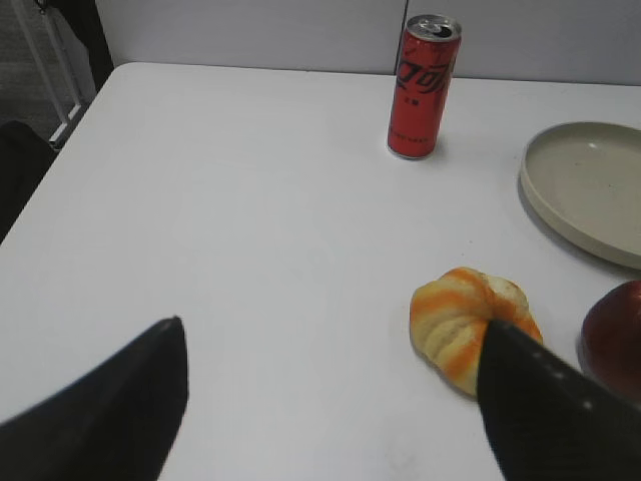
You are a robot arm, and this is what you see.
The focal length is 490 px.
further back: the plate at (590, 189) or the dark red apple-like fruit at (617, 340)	The plate.
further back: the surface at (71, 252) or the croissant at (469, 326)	The surface at (71, 252).
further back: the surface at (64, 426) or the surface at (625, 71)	The surface at (625, 71).
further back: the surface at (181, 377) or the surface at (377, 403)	The surface at (377, 403).
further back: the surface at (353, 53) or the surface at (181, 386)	The surface at (353, 53).
